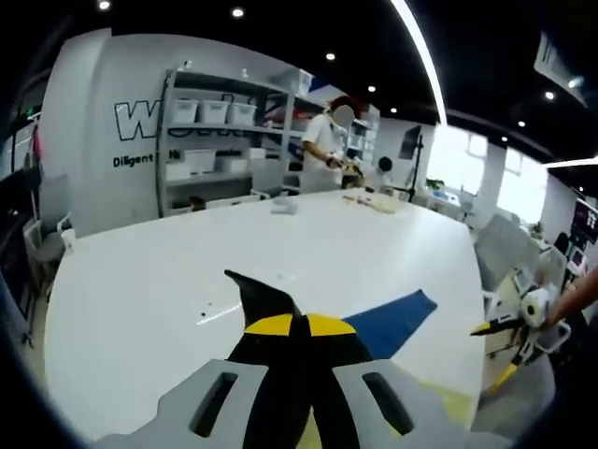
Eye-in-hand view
A straight line from the surface at x=377, y=99 to the surface at x=207, y=311 would be 601 centimetres long.
A straight line from the surface at x=270, y=107 to the surface at x=470, y=204 would be 541 centimetres long.
A straight line from the surface at x=259, y=178 to the surface at x=333, y=90 would be 300 centimetres long.
From the lens, the surface at x=379, y=219 is about 109 centimetres away.
From the lens, the surface at x=333, y=90 is about 357 centimetres away.
From the lens, the surface at x=377, y=99 is about 452 centimetres away.
